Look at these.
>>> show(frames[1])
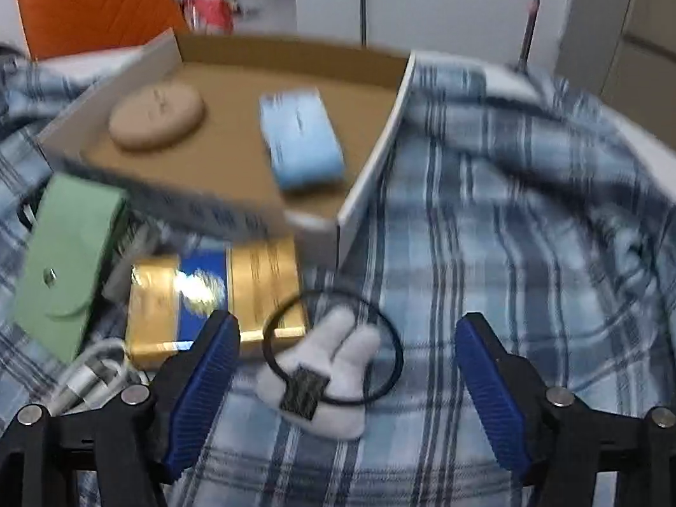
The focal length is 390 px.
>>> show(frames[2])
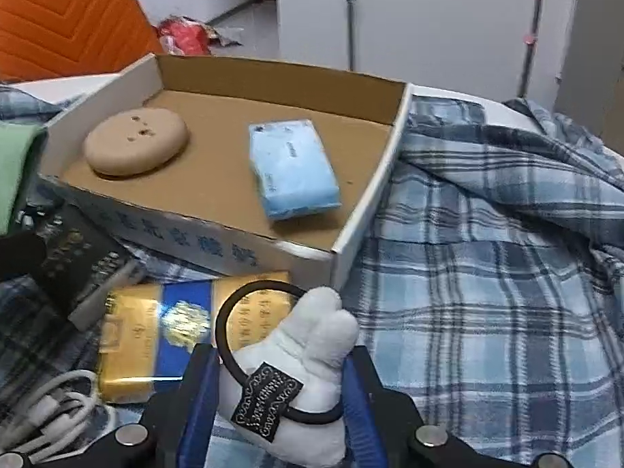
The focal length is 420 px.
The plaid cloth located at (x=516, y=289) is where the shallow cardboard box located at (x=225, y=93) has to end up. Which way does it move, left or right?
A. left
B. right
B
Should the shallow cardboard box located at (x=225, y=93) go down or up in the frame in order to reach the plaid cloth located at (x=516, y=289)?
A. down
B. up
A
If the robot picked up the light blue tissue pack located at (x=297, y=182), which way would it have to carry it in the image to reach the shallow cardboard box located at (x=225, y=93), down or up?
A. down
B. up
B
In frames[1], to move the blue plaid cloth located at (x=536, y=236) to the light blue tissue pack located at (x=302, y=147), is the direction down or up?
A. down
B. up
B
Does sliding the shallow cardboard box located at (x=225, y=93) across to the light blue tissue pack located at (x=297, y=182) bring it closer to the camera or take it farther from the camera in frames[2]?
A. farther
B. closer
B
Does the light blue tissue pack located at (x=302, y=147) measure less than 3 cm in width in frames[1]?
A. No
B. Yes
A
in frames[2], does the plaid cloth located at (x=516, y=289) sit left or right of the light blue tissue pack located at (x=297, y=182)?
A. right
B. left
A
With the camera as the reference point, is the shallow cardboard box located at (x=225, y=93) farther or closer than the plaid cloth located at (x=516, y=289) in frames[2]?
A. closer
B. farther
B
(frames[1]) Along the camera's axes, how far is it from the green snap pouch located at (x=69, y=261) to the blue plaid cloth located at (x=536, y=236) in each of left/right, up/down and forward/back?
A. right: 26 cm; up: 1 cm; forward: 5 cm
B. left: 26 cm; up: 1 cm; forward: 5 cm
A
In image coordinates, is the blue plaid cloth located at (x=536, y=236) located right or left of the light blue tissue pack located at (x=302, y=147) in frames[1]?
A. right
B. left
A
